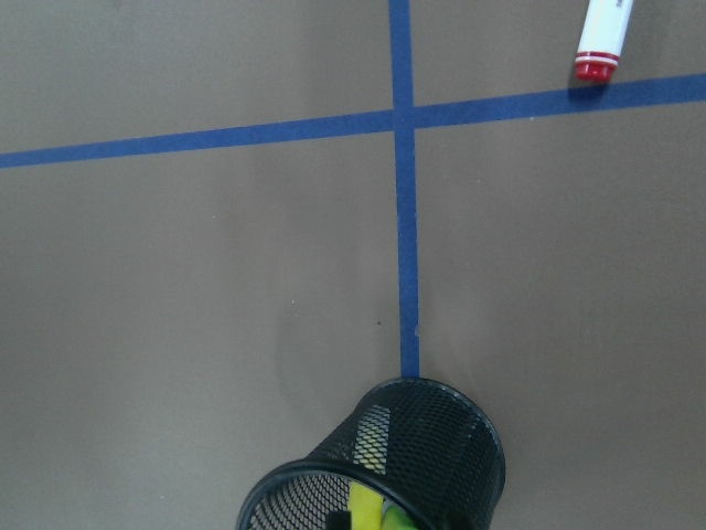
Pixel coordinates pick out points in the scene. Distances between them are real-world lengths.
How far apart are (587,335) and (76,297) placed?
321 millimetres

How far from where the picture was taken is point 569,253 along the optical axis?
0.719ft

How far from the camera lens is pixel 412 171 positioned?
0.795 feet

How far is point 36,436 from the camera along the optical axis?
394 millimetres

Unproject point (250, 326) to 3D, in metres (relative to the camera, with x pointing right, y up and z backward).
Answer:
(-0.059, -0.036, -0.294)

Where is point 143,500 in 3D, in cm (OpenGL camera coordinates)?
(-14.6, -16.5, -35.4)

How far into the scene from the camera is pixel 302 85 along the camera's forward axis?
10.20 inches

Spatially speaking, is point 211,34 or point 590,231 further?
point 211,34

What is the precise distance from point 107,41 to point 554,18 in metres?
0.255

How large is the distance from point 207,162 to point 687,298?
0.244 metres

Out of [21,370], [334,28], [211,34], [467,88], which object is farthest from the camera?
[21,370]

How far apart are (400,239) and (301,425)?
123mm

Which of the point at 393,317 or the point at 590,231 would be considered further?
the point at 393,317

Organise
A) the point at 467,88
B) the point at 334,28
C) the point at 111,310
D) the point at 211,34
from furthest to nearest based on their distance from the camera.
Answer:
the point at 111,310 > the point at 211,34 > the point at 334,28 > the point at 467,88

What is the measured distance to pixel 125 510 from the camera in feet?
1.192

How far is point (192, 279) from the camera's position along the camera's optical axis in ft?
1.008

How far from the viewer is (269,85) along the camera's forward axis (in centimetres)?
26.7

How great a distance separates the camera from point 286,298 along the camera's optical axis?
0.281 meters

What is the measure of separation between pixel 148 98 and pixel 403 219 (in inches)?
6.81

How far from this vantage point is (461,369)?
246 millimetres

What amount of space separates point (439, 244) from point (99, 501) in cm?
32.2

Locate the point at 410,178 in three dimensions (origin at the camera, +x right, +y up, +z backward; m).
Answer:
(0.028, 0.041, -0.243)
